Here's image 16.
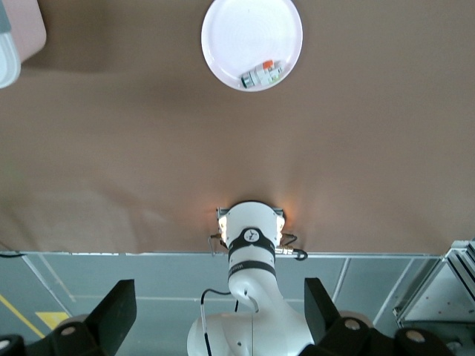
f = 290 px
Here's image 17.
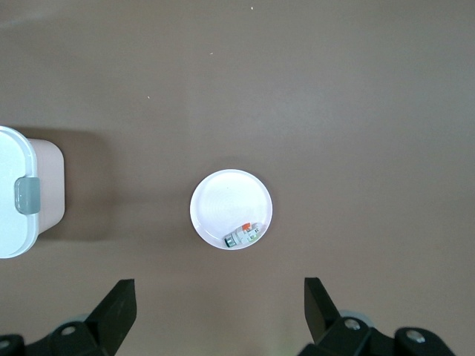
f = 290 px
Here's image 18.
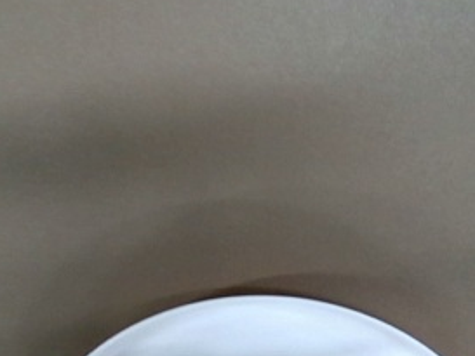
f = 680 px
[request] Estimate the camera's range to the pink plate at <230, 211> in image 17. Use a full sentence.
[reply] The camera depth at the pink plate at <230, 211> in image 17 is 2.2 ft.
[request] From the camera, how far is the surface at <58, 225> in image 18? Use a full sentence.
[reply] The surface at <58, 225> in image 18 is at a depth of 0.8 ft.
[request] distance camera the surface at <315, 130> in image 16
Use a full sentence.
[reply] The estimated depth of the surface at <315, 130> in image 16 from the camera is 2.1 ft.
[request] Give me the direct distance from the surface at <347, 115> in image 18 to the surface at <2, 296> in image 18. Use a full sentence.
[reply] Going straight from the surface at <347, 115> in image 18 to the surface at <2, 296> in image 18 covers 0.5 ft.
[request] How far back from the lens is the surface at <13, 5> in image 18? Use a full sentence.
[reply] By my estimate, the surface at <13, 5> in image 18 is 0.8 ft from the camera.
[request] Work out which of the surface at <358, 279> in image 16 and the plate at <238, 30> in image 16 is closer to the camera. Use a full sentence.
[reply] Looking at the surface at <358, 279> in image 16 and the plate at <238, 30> in image 16, the camera sits closer to the plate at <238, 30> in image 16.
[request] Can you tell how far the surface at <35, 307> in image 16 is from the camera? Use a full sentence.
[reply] From the lens, the surface at <35, 307> in image 16 is about 9.1 ft away.
